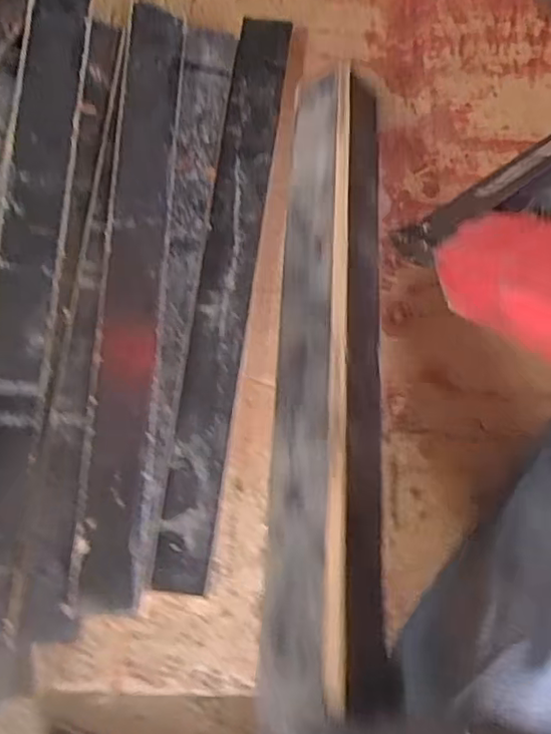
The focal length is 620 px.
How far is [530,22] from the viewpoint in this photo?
1.884ft

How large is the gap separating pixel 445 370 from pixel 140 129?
336 millimetres

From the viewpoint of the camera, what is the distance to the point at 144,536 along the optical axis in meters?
0.494

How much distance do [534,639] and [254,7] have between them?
58.0 centimetres

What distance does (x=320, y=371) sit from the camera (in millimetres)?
423

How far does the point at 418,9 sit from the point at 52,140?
1.194 ft

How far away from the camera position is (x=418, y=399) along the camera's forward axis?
0.524 metres

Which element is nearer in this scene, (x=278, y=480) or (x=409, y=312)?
(x=278, y=480)

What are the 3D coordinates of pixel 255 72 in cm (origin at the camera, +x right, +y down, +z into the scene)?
(-1.8, -26.7, 54.8)

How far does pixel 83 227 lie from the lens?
50.2 cm

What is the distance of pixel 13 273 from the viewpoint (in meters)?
0.487

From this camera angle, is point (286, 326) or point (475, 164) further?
point (475, 164)

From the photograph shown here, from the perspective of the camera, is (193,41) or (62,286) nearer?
(62,286)

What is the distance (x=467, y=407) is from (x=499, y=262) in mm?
190

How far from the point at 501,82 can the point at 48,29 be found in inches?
15.99

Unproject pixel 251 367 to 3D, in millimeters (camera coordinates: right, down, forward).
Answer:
(-20, -1, 533)

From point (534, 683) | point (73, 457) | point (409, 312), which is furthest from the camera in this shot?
point (409, 312)

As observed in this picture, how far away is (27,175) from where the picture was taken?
50.3 centimetres

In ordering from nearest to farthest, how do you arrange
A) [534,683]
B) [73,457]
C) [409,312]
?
[534,683], [73,457], [409,312]

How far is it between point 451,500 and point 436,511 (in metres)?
0.015

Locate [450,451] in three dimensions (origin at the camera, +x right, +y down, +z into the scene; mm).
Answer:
(147, 70, 513)

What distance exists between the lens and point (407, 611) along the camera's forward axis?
0.500 metres

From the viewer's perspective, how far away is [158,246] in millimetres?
516
